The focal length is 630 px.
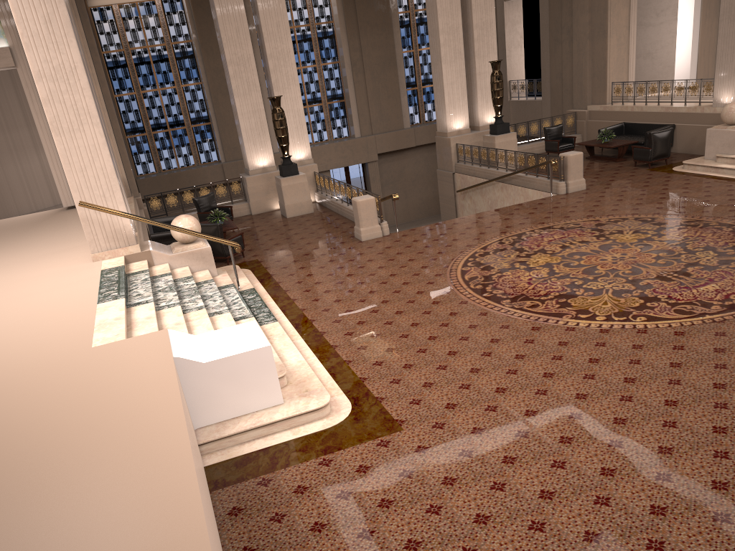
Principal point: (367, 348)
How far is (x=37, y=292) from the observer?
8.77 metres

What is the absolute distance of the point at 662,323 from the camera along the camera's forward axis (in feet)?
24.1

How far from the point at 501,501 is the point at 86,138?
8.10 m

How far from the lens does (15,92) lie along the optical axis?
20.4 metres

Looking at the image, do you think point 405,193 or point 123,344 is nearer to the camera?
point 123,344

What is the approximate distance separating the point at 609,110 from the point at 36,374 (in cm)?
1750

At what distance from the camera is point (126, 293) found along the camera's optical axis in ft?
28.3

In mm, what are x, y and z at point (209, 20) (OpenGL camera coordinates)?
(-5217, 10853, -20940)

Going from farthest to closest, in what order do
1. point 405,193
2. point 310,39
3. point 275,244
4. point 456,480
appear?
point 405,193, point 310,39, point 275,244, point 456,480

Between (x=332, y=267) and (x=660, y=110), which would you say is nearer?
(x=332, y=267)

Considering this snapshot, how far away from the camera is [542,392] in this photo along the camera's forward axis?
6.29 metres

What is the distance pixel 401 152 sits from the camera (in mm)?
25073

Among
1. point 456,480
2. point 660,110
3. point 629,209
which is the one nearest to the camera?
point 456,480

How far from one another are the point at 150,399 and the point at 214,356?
112cm

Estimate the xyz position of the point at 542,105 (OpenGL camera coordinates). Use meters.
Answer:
(5.98, 8.31, -21.62)

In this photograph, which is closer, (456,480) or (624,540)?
(624,540)

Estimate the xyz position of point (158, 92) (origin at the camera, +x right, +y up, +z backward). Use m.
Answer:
(-7.19, 8.77, -21.73)

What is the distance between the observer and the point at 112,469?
4.27 m

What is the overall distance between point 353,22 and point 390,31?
4.73ft

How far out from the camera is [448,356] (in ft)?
24.1

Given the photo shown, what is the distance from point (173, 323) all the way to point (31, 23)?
16.0ft

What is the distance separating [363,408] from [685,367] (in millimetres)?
3259

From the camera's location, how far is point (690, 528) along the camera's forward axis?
4.36m
